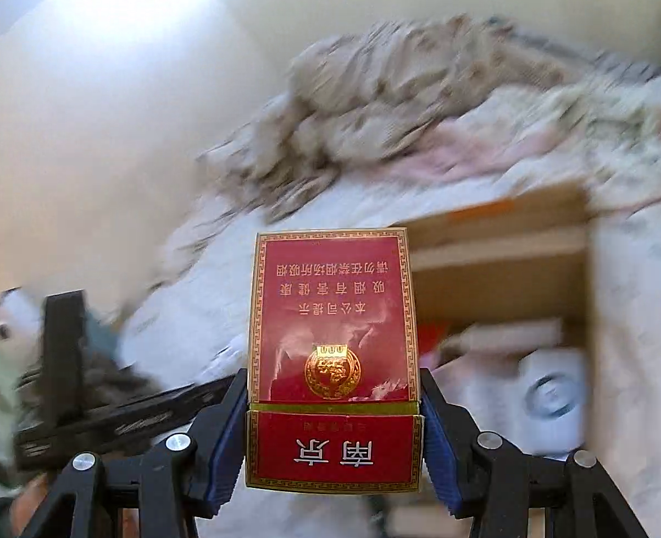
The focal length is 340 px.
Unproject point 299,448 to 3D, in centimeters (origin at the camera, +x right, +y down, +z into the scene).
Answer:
(-0.9, 5.2, 8.9)

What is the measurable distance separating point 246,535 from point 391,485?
0.304 m

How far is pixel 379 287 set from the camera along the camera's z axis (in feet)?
0.348

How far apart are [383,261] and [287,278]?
1.26 inches

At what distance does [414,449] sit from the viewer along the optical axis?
85 millimetres

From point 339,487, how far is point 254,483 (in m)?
0.026

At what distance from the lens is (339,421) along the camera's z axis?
0.091 metres

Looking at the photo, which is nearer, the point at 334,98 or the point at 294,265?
the point at 294,265

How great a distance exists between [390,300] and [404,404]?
0.106 ft

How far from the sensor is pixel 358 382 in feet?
0.310

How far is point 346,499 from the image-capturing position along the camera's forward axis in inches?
10.81

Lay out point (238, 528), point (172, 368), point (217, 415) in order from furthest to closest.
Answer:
point (172, 368), point (238, 528), point (217, 415)

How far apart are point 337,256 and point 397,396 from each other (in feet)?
0.158

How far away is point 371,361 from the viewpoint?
0.097 m

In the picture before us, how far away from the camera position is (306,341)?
10.0 centimetres

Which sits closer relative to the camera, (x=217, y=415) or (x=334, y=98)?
(x=217, y=415)

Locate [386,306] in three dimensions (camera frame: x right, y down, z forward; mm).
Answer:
(17, 12, 104)

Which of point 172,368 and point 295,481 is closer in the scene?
point 295,481

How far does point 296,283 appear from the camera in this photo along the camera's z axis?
10.8 centimetres

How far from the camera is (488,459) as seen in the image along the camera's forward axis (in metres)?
0.062

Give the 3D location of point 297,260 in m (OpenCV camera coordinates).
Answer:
(-0.011, -0.003, 0.112)

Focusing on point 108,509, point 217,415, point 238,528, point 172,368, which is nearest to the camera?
point 108,509

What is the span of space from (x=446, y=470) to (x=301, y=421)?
0.143 feet
